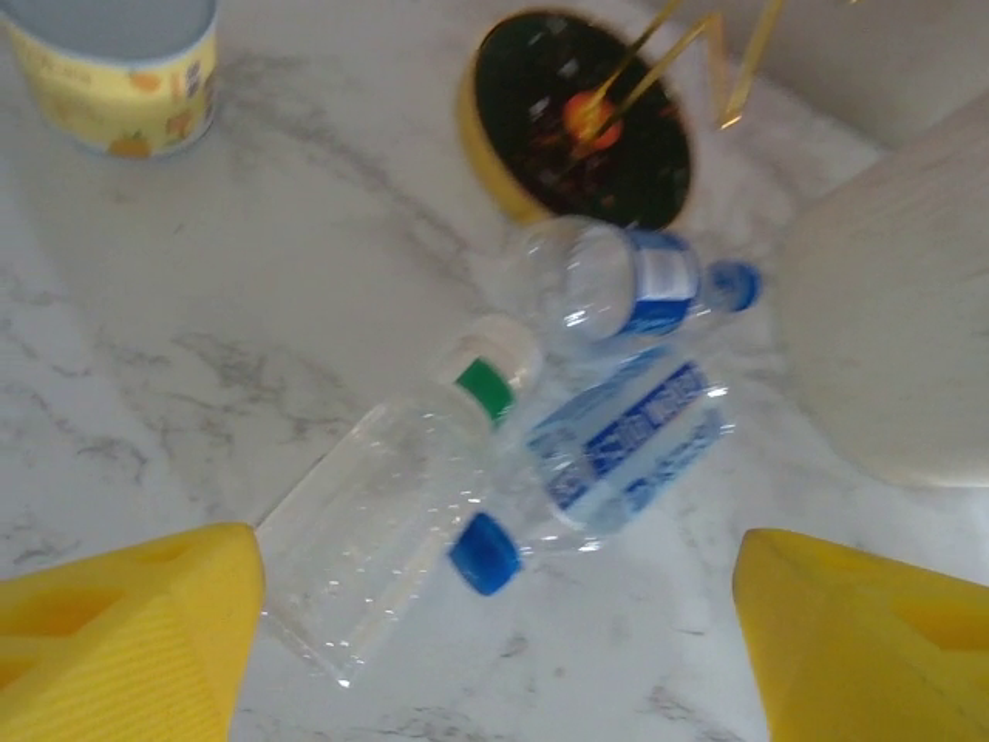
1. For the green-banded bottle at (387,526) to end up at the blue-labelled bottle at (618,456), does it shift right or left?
right
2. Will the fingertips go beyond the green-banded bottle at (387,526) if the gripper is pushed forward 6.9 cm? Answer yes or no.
No
